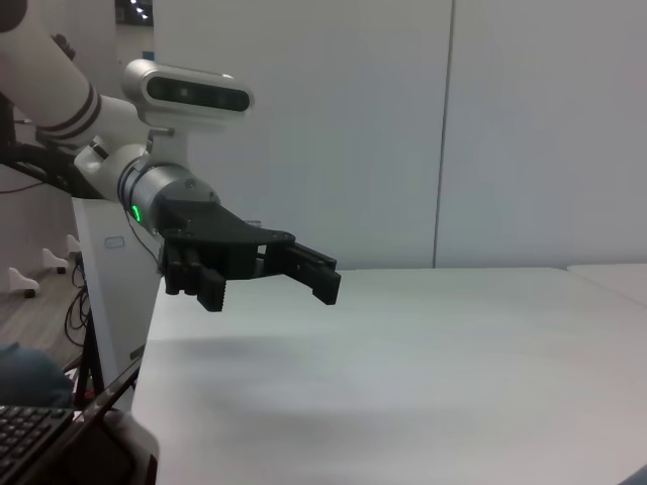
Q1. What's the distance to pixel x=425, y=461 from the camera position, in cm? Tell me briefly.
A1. The z-distance from the camera to pixel x=425, y=461 is 41.0 cm.

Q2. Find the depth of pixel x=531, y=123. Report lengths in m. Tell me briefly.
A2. Relative to the camera, pixel x=531, y=123 sits at a depth of 0.864 m.

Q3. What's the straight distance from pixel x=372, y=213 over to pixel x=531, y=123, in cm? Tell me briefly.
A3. distance from pixel x=372, y=213 to pixel x=531, y=123 is roughly 25.5 cm

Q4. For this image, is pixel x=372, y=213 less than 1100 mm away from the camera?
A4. yes

